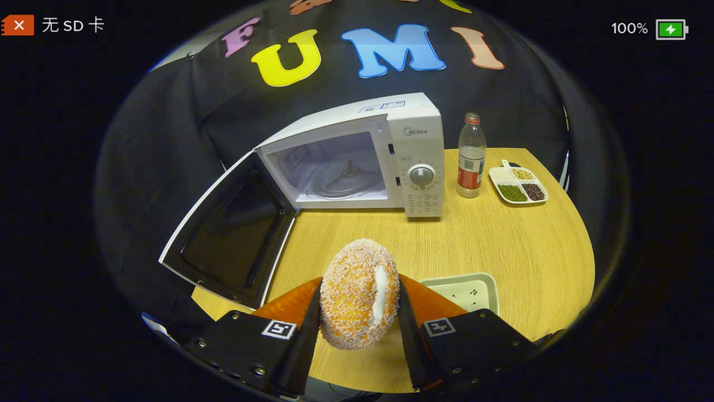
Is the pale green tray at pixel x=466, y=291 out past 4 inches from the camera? Yes.
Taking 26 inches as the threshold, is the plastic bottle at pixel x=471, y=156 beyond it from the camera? No.
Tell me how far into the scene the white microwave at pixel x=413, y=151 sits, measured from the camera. About 9.7 inches.
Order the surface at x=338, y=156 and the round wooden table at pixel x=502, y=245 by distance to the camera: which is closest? Should be the round wooden table at pixel x=502, y=245.
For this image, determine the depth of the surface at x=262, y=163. Depth: 14.8 inches.
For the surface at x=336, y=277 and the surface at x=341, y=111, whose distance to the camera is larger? The surface at x=341, y=111 is the more distant one.
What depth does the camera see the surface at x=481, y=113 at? 17.6 inches.
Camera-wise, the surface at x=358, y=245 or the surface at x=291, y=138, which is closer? The closer one is the surface at x=358, y=245.
